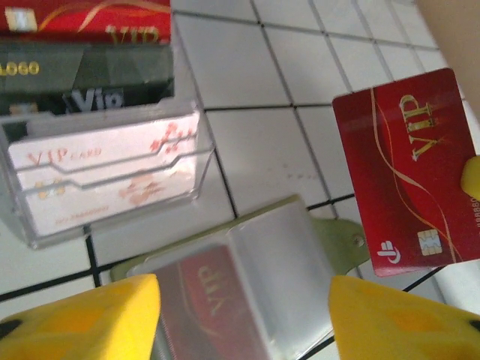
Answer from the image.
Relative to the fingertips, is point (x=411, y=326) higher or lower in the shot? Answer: lower
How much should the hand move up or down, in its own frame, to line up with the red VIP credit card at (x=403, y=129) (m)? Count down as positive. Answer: -0.034
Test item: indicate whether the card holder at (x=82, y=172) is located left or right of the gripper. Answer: left
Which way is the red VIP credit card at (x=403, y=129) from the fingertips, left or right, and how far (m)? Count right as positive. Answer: 0.073
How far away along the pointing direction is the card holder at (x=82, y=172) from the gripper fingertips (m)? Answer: 0.067
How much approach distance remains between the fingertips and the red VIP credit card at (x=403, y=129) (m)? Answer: 0.062
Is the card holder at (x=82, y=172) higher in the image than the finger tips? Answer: yes
